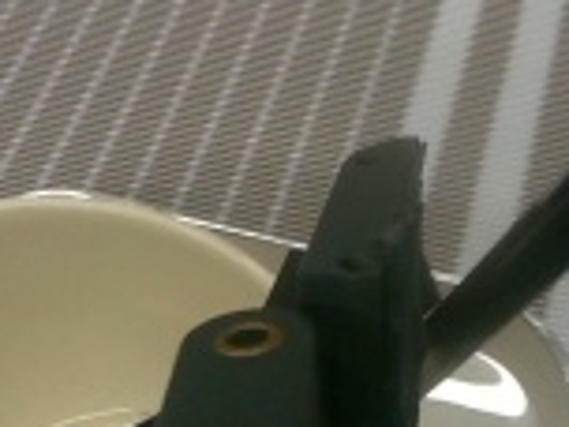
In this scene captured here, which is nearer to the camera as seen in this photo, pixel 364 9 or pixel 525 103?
pixel 525 103

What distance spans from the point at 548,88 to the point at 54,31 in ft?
0.47

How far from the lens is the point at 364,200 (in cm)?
9.1

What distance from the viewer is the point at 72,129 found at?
0.767 ft

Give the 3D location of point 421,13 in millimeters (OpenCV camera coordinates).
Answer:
(38, -56, 223)

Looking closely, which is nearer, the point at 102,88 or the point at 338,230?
the point at 338,230

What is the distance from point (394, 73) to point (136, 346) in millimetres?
98

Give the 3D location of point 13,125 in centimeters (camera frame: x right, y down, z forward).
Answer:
(-7.1, -2.4, 23.9)

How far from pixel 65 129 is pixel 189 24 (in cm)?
4.4

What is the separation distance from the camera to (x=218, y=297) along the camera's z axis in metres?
0.14

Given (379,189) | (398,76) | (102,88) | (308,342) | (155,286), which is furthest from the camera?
(102,88)

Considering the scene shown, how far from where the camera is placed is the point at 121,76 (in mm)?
238

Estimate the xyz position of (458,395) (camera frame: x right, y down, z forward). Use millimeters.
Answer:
(37, 39, 173)

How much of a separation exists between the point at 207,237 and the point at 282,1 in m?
0.13

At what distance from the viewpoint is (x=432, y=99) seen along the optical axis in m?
0.21

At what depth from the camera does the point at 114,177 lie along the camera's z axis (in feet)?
0.73

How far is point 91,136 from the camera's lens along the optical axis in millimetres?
231

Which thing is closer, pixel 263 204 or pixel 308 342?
pixel 308 342

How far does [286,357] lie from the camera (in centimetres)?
7.1

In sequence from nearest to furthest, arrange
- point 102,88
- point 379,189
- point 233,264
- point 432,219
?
point 379,189 < point 233,264 < point 432,219 < point 102,88

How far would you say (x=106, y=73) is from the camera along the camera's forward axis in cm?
23.9
